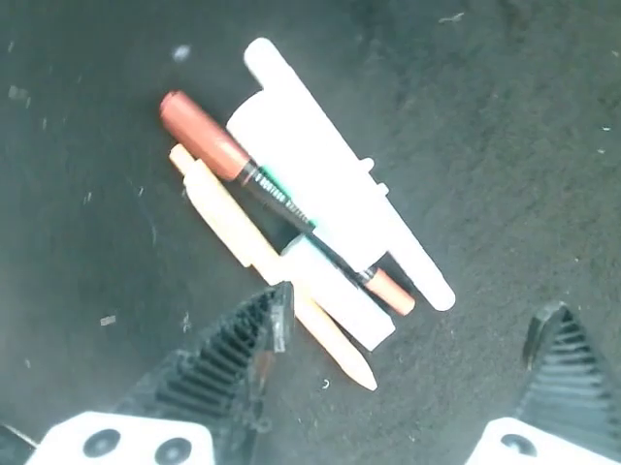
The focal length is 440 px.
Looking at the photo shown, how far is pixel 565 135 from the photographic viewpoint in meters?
0.194

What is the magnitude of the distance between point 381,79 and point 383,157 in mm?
32

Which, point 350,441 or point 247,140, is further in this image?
point 350,441

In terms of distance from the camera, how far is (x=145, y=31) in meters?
0.177

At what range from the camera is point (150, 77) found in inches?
7.11

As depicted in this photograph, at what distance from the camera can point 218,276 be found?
20.4cm

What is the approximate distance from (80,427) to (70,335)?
0.509ft

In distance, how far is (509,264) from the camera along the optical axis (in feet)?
0.678

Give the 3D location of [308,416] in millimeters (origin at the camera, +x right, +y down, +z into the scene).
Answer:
(1, 96, 222)

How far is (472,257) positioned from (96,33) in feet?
0.613

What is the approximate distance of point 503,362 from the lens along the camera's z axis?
0.717 feet

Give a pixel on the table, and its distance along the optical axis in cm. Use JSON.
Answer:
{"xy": [505, 116], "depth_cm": 19.0}

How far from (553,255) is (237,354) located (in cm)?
17.0

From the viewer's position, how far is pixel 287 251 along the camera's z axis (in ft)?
0.638

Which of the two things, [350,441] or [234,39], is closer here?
[234,39]

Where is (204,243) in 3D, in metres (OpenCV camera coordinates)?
(-0.046, 0.008, 0.200)

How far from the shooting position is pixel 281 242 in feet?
0.655
